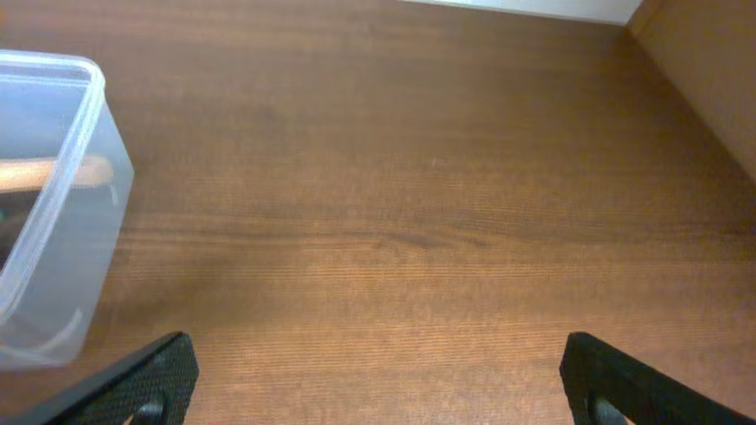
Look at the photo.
Prompt: Is the container at column 66, row 266 found on the right side of the jaws from the camera's view?
Response: nope

Prompt: What's the forward offset of the container at column 66, row 266 from the fingertips along the tool axis? I need it in cm. Answer in a sentence.
Response: Along the gripper's pointing direction, the container at column 66, row 266 lies ahead of the fingertips by 11.5 cm.

